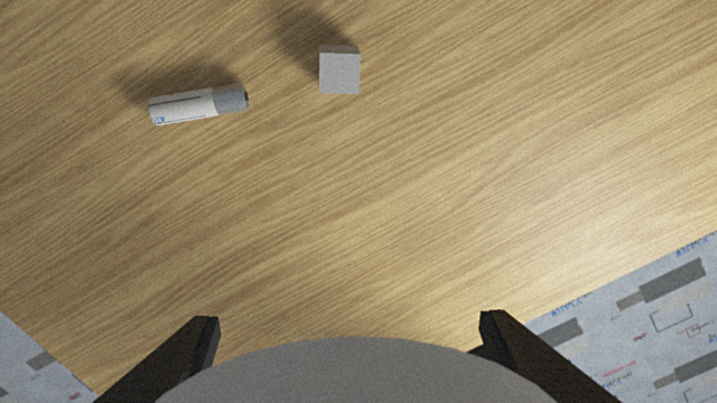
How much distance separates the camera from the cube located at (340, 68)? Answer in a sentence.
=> That's 0.398 m.
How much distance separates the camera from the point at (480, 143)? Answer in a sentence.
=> That's 0.463 m.
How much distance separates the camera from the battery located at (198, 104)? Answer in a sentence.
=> That's 0.410 m.
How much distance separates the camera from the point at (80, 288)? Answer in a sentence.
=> That's 0.498 m.
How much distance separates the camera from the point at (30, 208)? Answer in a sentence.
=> That's 0.460 m.
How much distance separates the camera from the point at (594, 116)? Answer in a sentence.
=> That's 0.459 m.
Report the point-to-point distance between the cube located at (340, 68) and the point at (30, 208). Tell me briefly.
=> roughly 0.282 m
